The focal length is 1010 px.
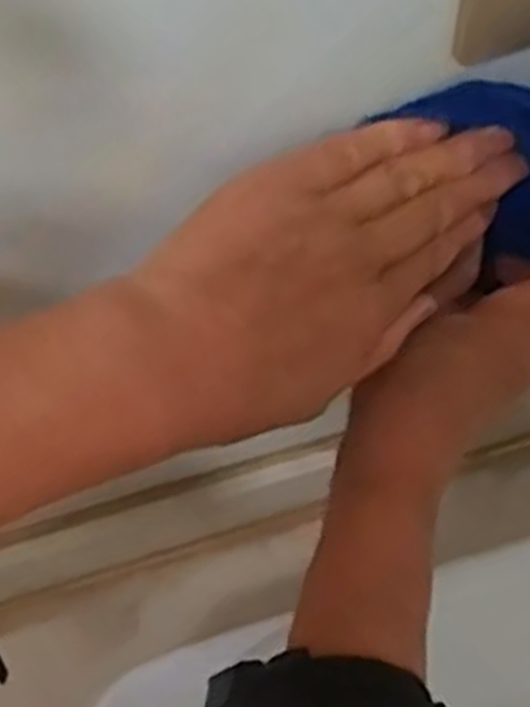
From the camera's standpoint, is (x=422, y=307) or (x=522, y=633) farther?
(x=522, y=633)

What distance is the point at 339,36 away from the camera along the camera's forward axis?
33.2cm

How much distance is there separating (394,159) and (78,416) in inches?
5.86

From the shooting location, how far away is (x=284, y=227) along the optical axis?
352 millimetres

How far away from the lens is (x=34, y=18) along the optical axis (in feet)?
0.98

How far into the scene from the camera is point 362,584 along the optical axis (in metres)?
0.37

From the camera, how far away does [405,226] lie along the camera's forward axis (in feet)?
1.23

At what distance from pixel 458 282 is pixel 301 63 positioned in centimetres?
12.2

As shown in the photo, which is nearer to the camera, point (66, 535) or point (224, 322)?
point (224, 322)

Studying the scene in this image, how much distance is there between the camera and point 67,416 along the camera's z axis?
0.31 m

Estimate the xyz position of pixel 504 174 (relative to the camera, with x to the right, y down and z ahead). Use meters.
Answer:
(0.092, -0.068, 0.393)

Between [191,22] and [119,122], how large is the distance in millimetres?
41

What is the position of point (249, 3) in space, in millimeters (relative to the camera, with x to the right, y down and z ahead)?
(-5, -106, 314)

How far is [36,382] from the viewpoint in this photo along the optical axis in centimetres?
30.7

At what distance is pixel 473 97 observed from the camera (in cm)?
37.3

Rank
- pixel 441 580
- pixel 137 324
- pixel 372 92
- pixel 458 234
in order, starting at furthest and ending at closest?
pixel 441 580
pixel 458 234
pixel 372 92
pixel 137 324

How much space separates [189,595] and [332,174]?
334 mm

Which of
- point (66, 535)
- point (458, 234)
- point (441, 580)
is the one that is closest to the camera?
point (458, 234)

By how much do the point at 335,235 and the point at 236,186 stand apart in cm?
3.8

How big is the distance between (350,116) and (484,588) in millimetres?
249

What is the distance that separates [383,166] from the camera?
0.37 metres

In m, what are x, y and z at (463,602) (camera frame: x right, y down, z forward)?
(0.098, 0.123, 0.494)

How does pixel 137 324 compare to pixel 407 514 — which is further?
pixel 407 514
